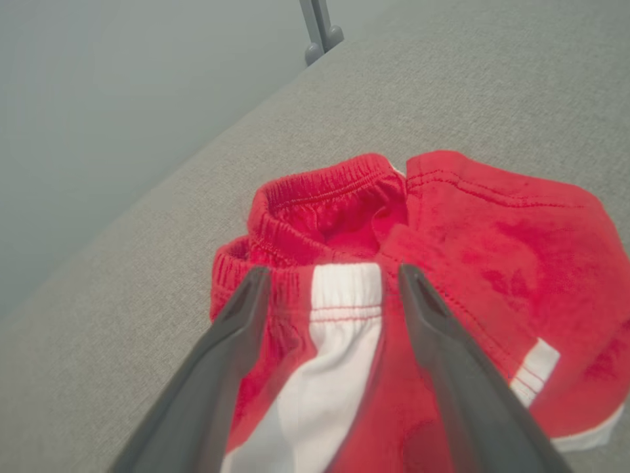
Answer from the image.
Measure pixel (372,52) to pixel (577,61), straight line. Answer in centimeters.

That's roughly 17.8 cm.

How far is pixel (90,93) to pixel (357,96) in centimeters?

Close to 40.4 cm.

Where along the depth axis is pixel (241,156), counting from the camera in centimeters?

Its depth is about 28.7 cm.

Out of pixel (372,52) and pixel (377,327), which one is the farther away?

Pixel (372,52) is further away.

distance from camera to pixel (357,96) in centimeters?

Pixel (357,96) sits about 28.3 cm away.

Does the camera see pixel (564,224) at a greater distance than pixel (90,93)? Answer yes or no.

no

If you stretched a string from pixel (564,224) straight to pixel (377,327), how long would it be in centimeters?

It's about 11.0 cm.

